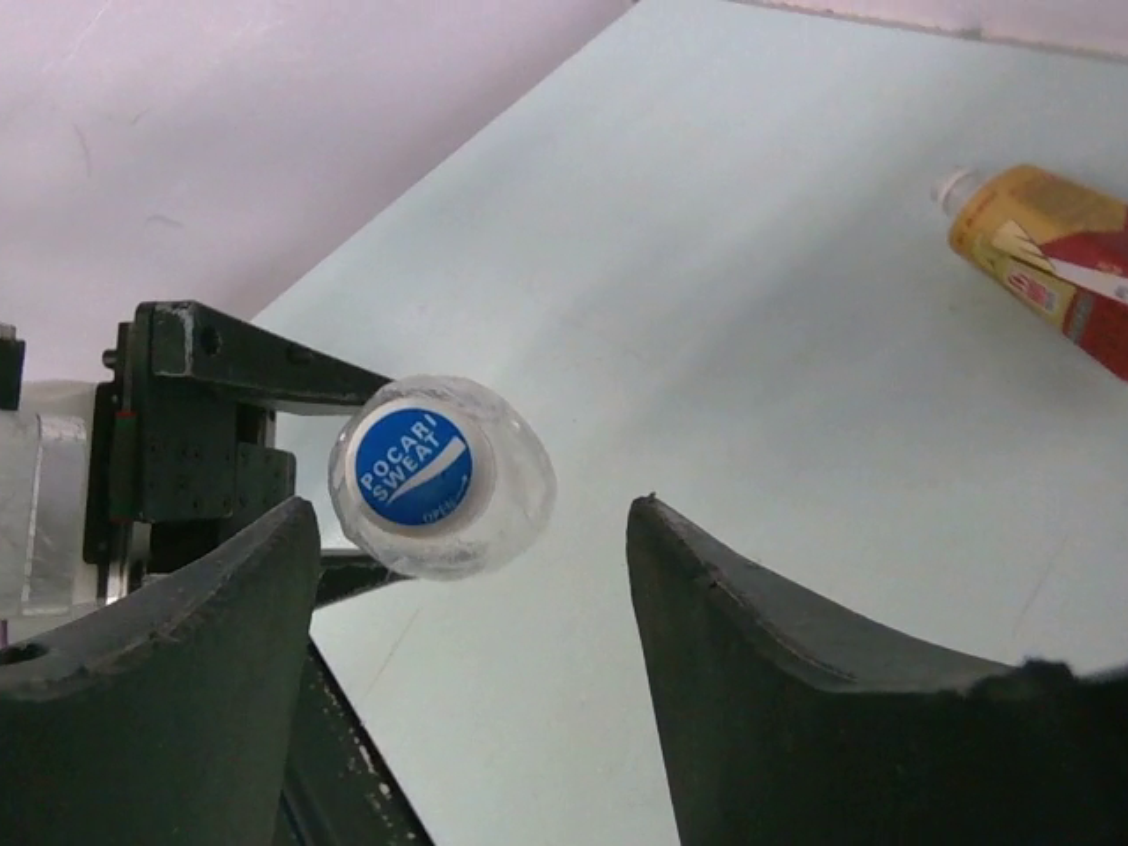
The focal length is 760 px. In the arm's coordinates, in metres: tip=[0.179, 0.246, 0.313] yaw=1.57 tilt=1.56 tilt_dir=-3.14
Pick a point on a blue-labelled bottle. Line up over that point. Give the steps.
Blue-labelled bottle: at (443, 476)
Spot straight below the gripper: (724, 819)
Gap right in the image ≈ -0.004 m
Gap up in the image ≈ 0.008 m
Image right, in the arm's axes = (cos(yaw), sin(yaw)) = (cos(1.57), sin(1.57)) = (0.001, 1.000)
Image up, in the arm's axes = (-sin(yaw), cos(yaw)) = (-1.000, 0.001)
Move = gap right × image right + gap up × image up = -0.004 × (0.001, 1.000) + 0.008 × (-1.000, 0.001) = (-0.008, -0.004) m
Goal = tip + move = (0.179, 0.246) + (-0.008, -0.004) = (0.171, 0.242) m
Distance to move = √((-0.008)² + (-0.004)²) = 0.009 m
Lined up before moving (within 0.02 m)? 0.009 < 0.02, so yes
